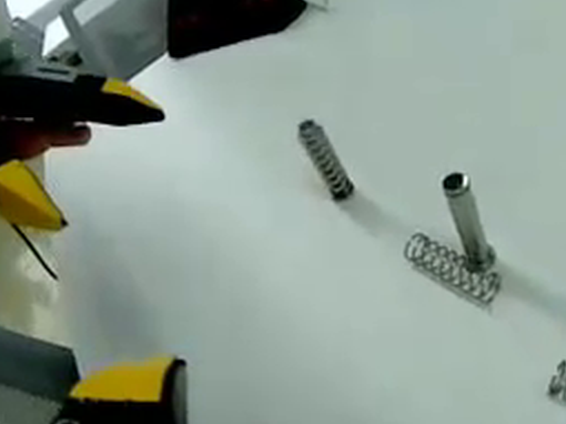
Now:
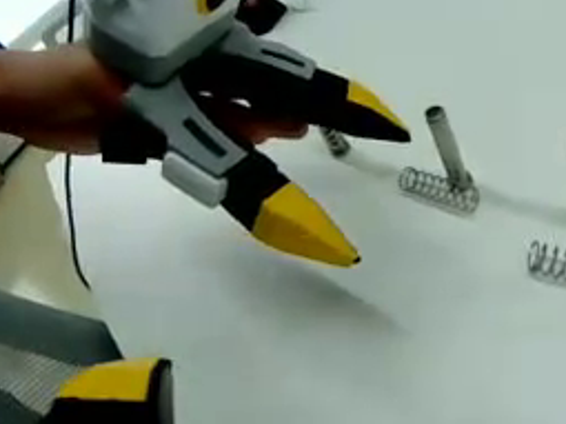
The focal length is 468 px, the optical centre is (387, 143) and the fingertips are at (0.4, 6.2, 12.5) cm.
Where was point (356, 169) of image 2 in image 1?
[356, 221]
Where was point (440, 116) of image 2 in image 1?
[461, 187]
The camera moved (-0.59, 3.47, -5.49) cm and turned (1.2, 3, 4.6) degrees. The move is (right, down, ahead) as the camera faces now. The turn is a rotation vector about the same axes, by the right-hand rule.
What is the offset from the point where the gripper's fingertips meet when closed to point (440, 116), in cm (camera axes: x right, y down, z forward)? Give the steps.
Match in image 1: (461, 187)
Lens distortion: small
With the camera's turn undone = (461, 187) rotated by (-1.2, -3, -4.6) degrees = (440, 191)
Disparity in y = 191 − 116 = 75 px
Pixels from centre = 191 − 143 = 48 px
Depth = (focal length × move down − pixels from centre × move ahead) / disparity = (468 × 3.47 − 48 × (-5.49)) / 75 = (1623.96 − (-263.52)) / 75 = 1887.48 / 75 = 25.2 cm
Right of the camera = (x − centre x) × depth / focal length = (440 − 387) × 25.2 / 468 = 2.9 cm
Down from the camera = (y − centre y) × depth / focal length = (116 − 143) × 25.2 / 468 = -1.5 cm
Offset = (right, down, depth) − fingertips = (2.9, -1.5, 25.2) − (0.4, 6.2, 12.5) = (2.5, -7.7, 12.7) cm
Between the fingers? no
